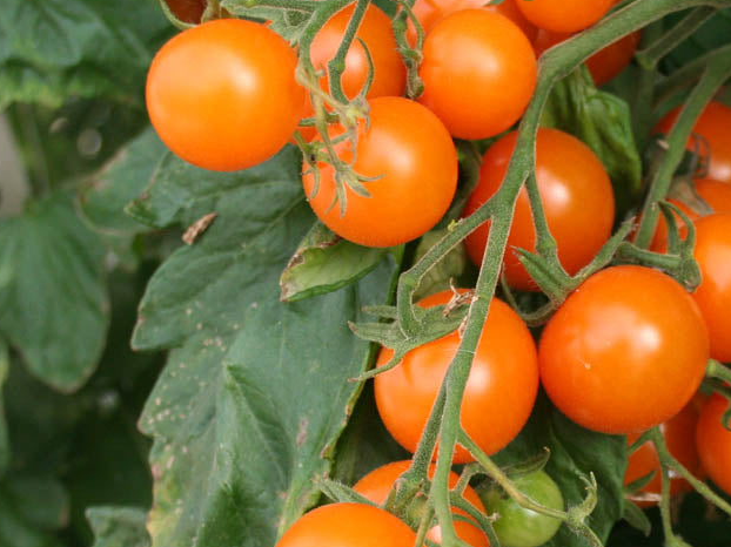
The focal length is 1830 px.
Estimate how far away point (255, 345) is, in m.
0.362
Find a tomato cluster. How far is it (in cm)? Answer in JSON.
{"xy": [582, 332], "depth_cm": 32.4}
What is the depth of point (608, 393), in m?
0.322
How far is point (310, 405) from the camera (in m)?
0.354
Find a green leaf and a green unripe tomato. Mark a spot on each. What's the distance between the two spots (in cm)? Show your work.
Green leaf: pixel (228, 445), depth ≈ 35.6 cm
Green unripe tomato: pixel (522, 517), depth ≈ 32.8 cm
Difference in the image plane ≈ 5.8 cm
Depth difference = 35.6 - 32.8 = 2.8 cm
Distance = sqrt(difference in the image plane^2 + depth difference^2) = sqrt(5.8^2 + 2.8^2) = 6.4 cm
